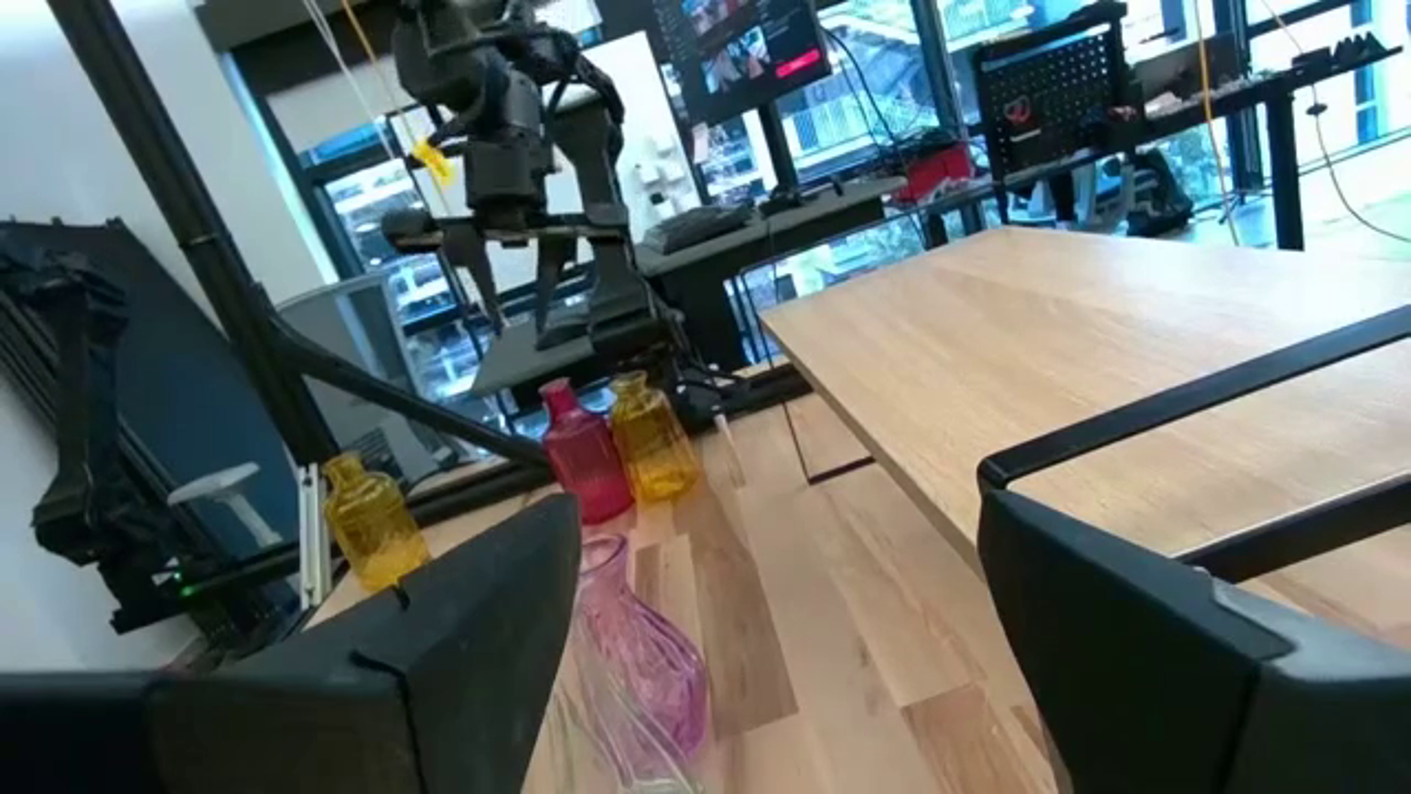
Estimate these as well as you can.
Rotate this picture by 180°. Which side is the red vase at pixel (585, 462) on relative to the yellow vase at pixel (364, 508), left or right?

left

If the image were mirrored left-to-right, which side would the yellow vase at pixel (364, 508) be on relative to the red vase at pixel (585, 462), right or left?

right

